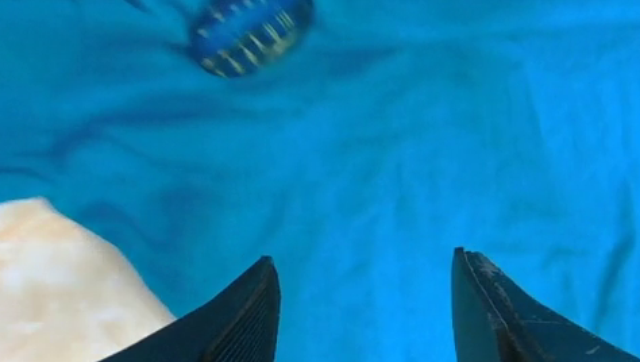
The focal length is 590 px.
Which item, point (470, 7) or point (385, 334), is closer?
point (385, 334)

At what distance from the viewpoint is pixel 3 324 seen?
0.609 ft

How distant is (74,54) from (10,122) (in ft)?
0.09

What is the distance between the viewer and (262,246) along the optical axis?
0.22 metres

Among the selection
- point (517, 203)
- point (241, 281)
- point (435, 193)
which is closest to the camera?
point (241, 281)

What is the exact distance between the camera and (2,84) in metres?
0.18

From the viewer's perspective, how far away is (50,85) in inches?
7.49

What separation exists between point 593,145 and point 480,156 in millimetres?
83

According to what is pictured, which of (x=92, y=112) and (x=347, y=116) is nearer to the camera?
(x=92, y=112)

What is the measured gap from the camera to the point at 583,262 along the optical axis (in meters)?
0.30

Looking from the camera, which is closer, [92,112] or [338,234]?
[92,112]

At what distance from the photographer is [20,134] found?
18.7 cm

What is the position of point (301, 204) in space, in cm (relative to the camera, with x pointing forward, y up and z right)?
(22.8, -0.9, -0.6)

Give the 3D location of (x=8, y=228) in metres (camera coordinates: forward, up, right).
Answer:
(0.188, -0.015, -0.095)

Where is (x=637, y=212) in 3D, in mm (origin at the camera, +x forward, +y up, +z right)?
(321, -18, 184)

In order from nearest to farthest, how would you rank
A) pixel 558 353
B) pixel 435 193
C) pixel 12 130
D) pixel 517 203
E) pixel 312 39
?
pixel 558 353
pixel 12 130
pixel 312 39
pixel 435 193
pixel 517 203

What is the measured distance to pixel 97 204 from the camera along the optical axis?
0.20 m

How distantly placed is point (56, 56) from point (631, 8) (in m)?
0.30

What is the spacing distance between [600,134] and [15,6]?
0.910 feet

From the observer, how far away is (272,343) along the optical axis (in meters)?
0.12

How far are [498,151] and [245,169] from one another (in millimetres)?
127

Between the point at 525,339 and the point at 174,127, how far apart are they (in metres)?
0.15

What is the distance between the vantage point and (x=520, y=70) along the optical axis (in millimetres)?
284
